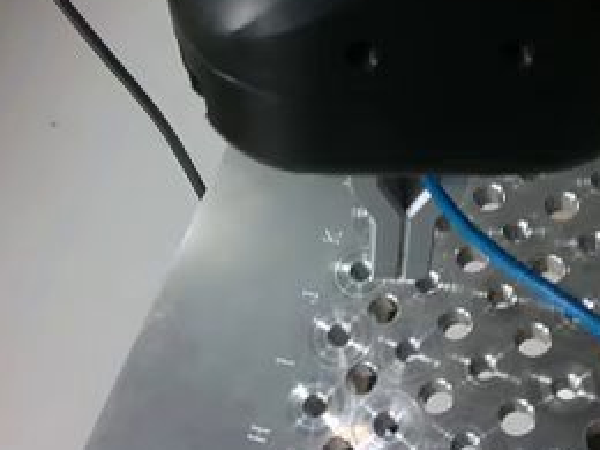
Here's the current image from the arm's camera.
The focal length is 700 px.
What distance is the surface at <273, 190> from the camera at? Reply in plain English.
The surface at <273, 190> lies at roughly 226mm from the camera.
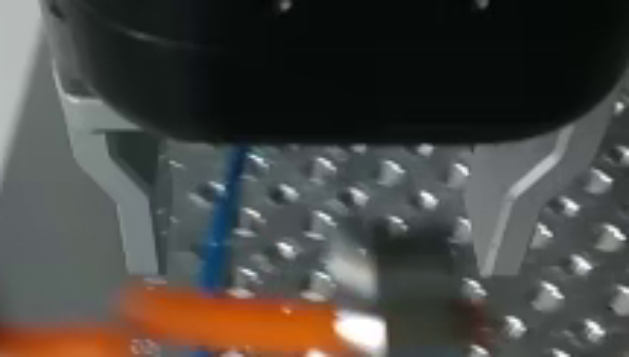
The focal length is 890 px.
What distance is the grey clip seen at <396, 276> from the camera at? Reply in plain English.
The grey clip seen at <396, 276> lies at roughly 240mm from the camera.
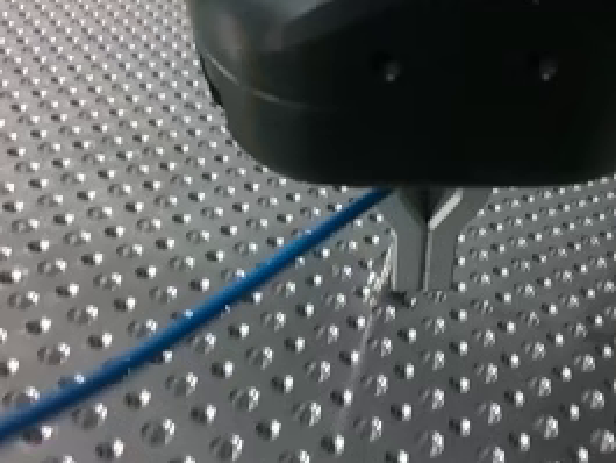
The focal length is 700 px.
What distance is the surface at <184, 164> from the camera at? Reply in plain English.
The surface at <184, 164> lies at roughly 341mm from the camera.
